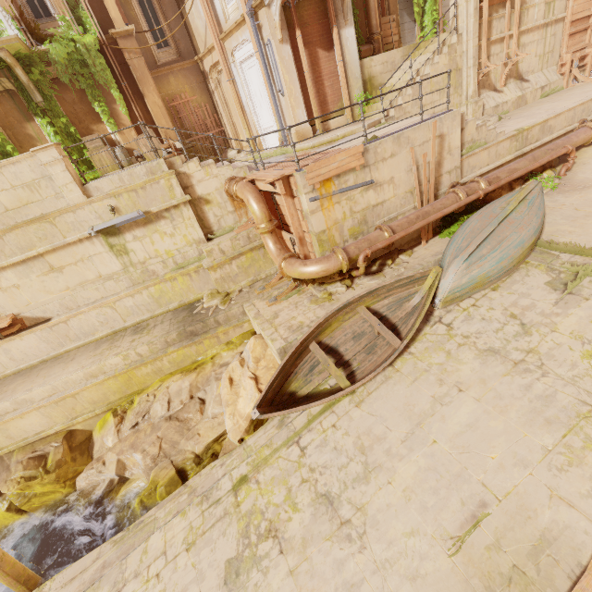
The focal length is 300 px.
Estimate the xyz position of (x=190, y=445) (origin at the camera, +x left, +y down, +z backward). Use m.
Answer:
(2.95, 4.17, -8.26)

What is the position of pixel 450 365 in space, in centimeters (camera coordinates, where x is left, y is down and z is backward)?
(-330, 149, -630)

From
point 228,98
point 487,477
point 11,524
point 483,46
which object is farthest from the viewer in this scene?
point 228,98

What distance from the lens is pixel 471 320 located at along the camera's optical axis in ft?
22.6

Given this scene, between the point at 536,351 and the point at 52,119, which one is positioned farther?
the point at 52,119

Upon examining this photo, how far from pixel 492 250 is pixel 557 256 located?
171 centimetres

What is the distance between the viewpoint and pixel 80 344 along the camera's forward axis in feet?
33.2

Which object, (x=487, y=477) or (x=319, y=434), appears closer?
(x=487, y=477)

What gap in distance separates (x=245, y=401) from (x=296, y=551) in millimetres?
3397

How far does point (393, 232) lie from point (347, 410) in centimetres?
476

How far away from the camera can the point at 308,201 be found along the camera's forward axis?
24.3ft

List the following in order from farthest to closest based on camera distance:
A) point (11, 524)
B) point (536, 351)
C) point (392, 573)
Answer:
point (11, 524) > point (536, 351) > point (392, 573)

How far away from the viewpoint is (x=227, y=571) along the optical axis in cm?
525

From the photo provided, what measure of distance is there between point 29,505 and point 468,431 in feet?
38.2

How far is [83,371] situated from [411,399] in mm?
9218

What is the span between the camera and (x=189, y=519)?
249 inches

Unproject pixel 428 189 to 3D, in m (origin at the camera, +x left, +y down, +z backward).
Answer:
(-4.03, -3.24, -8.98)

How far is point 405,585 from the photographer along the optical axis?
4.17 m

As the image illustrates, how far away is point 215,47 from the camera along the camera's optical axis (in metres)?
12.6

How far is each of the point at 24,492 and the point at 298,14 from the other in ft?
59.0

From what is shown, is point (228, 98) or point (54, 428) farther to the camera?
point (228, 98)

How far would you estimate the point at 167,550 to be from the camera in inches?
236

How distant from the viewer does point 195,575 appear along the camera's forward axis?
17.8ft
